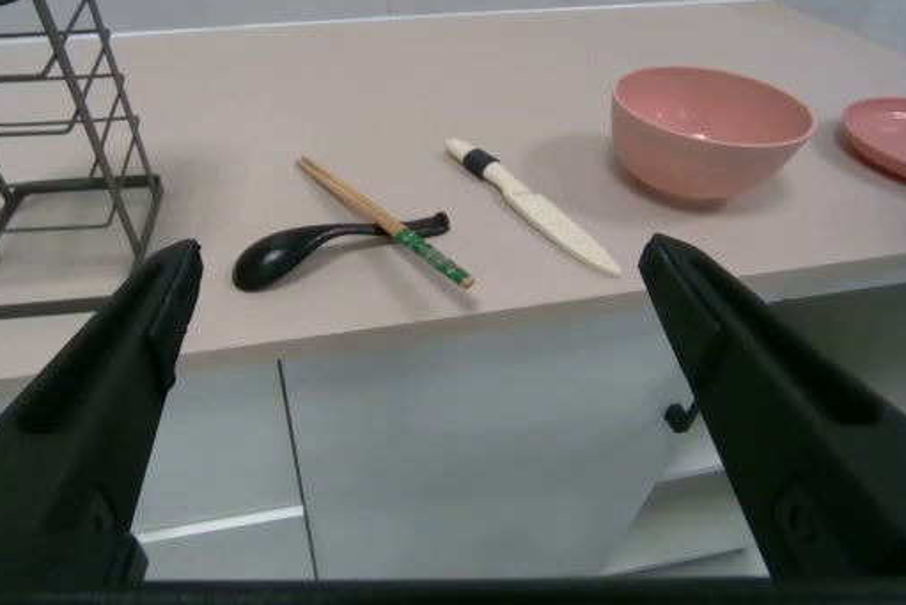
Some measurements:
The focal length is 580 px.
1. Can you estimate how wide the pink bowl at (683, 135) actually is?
14.3 centimetres
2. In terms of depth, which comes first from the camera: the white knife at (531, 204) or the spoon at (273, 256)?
The spoon
